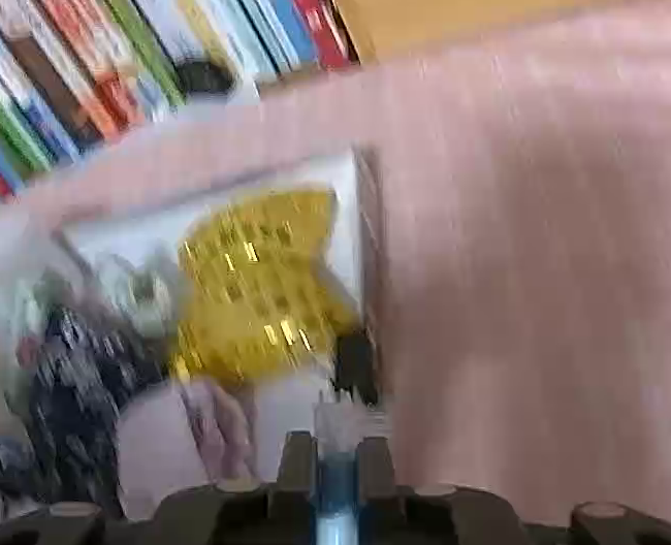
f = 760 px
**Question:** Looking at this photo, what's the depth of the spot at pixel (630, 301)? [mm] Roughly is fine.
**Answer:** about 293 millimeters

**Question:** How far away does the spot at pixel (188, 345) sit from the point where this was shot? [mm] Roughly is fine.
**Answer:** about 324 millimeters

**Question:** How far does the spot at pixel (22, 81) lie from the point of view of this shot? [mm] Roughly is fine.
**Answer:** about 517 millimeters

**Question:** Tell me: the spot at pixel (439, 107) or the spot at pixel (33, 310), which is nearer the camera?
**Answer:** the spot at pixel (33, 310)

